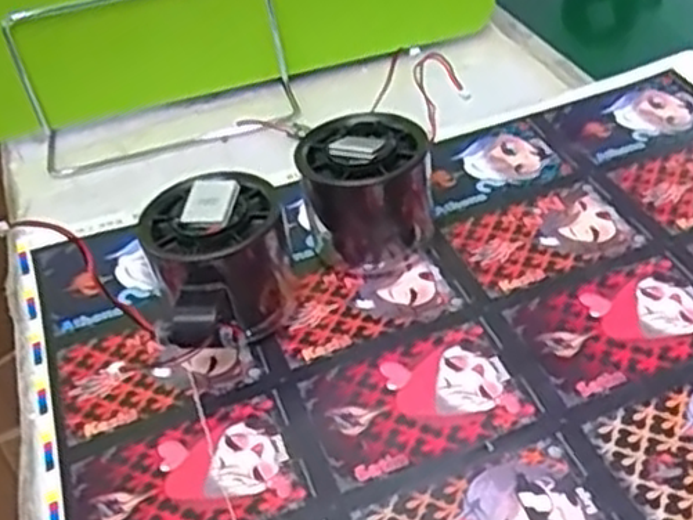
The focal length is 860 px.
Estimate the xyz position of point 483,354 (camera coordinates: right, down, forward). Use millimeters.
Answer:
(56, 38, 345)

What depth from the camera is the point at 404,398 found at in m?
0.332

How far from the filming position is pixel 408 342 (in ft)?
1.165

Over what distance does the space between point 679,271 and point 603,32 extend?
0.371 m

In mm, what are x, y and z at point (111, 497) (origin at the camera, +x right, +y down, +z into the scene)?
(-85, 87, 317)

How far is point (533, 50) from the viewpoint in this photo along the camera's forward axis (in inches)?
21.43

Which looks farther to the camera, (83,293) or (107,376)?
(83,293)

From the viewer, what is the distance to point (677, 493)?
0.287 meters

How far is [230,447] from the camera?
326mm

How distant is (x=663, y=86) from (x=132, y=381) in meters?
0.326

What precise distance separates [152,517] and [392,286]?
142 millimetres

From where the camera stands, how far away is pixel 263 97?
1.730 ft

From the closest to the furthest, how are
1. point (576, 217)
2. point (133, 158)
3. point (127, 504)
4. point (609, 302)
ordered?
point (127, 504) < point (609, 302) < point (576, 217) < point (133, 158)

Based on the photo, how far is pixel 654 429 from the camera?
0.307 meters

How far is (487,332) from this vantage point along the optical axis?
1.156 feet

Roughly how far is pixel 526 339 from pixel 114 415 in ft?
0.556

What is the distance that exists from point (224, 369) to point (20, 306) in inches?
4.66

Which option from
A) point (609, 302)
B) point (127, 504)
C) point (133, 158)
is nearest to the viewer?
point (127, 504)

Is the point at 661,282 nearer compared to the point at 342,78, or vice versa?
the point at 661,282

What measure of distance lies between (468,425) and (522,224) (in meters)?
0.121

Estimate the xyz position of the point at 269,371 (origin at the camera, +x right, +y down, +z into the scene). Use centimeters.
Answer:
(-3.2, 4.6, 35.7)

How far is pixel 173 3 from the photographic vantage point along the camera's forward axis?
1.663ft

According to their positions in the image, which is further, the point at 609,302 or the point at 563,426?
the point at 609,302
